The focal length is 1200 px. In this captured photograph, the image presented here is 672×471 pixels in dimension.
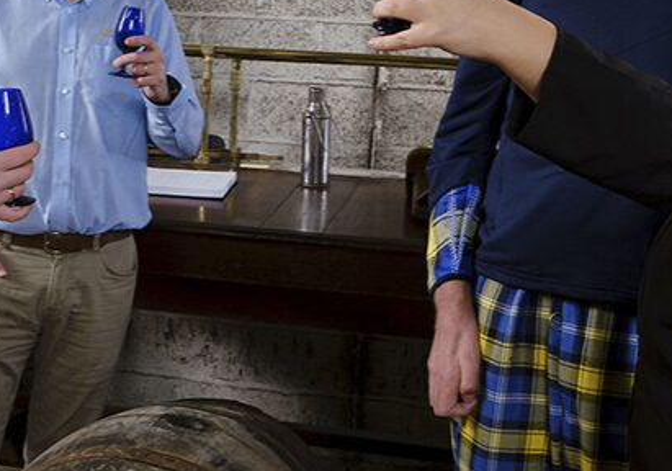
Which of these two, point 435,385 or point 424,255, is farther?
point 424,255

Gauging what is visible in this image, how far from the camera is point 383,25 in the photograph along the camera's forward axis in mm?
1106

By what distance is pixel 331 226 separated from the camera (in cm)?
287

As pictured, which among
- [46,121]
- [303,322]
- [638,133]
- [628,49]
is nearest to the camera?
[638,133]

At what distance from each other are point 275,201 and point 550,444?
1453 mm

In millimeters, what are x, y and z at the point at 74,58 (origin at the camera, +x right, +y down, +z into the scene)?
(-600, -407, 2696)

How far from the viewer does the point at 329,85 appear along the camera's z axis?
380 cm

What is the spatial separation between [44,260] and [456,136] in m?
1.13

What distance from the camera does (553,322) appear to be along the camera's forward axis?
1.84m

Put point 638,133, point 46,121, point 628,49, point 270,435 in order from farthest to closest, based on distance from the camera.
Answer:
1. point 46,121
2. point 270,435
3. point 628,49
4. point 638,133

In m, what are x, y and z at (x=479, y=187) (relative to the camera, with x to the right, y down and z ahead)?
(0.23, -0.08, 1.96)

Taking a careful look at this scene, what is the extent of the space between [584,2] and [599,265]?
394 mm

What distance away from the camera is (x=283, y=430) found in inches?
89.4

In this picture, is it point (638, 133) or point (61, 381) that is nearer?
point (638, 133)

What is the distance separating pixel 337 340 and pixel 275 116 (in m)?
0.74

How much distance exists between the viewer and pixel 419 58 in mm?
3467

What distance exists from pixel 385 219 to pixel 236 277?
411mm

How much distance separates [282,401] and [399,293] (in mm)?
1232

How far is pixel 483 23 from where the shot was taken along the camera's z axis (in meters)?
1.01

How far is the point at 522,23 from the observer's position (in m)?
1.02

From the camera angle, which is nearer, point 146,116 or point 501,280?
point 501,280

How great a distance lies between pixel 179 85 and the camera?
2738mm

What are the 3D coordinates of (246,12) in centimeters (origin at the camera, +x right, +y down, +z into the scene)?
(-29, -72, 383)
